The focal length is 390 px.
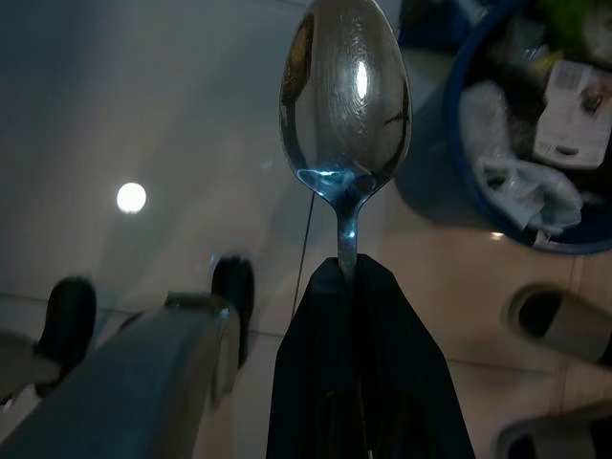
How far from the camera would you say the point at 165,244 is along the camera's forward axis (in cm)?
64.5

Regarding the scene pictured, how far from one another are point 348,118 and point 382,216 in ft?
1.902

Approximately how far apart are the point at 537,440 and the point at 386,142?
827 mm

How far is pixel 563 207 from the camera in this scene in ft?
1.488

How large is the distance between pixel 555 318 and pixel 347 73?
781 mm

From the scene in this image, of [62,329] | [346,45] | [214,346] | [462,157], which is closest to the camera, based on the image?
[346,45]

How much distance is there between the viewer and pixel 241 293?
2.096 feet

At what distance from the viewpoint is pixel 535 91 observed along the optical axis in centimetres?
42.8

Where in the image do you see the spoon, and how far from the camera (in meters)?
(346, 91), 0.111 meters

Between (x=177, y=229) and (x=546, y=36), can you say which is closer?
(x=546, y=36)

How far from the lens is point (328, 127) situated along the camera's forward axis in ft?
0.373

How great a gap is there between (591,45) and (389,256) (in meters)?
0.396

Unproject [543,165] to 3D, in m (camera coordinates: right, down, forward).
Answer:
(0.273, -0.070, 0.453)

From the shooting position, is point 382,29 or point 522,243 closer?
point 382,29

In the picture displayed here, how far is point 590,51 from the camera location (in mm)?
426

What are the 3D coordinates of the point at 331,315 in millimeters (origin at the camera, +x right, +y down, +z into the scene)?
(5, 18, 78)

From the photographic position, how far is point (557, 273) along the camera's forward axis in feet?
2.380

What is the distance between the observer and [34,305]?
2.055 feet
